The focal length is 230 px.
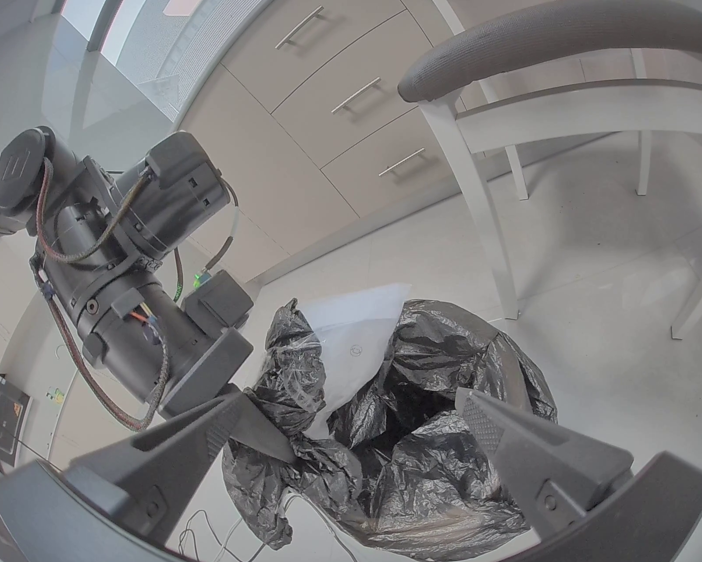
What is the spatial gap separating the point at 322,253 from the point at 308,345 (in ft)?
2.998

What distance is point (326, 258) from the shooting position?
1008mm

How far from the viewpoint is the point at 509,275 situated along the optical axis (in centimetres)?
30.9

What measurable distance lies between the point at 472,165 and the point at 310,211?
0.664 meters

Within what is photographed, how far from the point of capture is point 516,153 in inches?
17.00

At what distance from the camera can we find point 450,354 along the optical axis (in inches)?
8.46

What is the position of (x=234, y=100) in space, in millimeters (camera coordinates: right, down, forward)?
(-335, -522, 501)

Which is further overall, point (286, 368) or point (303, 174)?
point (303, 174)

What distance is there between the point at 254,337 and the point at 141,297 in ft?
3.314

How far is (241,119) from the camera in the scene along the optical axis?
0.549 metres

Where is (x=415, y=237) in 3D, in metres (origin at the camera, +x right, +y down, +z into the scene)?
(0.212, -0.144, 0.725)

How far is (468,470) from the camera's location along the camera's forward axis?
13.9cm

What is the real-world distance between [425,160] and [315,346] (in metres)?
0.650

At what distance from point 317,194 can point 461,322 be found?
26.32 inches

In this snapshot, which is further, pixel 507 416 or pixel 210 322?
pixel 210 322

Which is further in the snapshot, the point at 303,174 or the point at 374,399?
the point at 303,174

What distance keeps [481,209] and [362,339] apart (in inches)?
8.35

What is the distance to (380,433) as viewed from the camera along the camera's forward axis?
26.0 cm

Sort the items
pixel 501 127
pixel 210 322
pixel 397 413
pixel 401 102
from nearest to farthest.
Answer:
pixel 210 322
pixel 501 127
pixel 397 413
pixel 401 102

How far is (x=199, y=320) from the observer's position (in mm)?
119

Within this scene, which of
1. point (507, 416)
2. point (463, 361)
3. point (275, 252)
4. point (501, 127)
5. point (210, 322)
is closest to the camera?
point (507, 416)

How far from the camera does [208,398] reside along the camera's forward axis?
78mm

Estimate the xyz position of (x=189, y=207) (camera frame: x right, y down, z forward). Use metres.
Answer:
(-0.090, -0.041, 0.107)
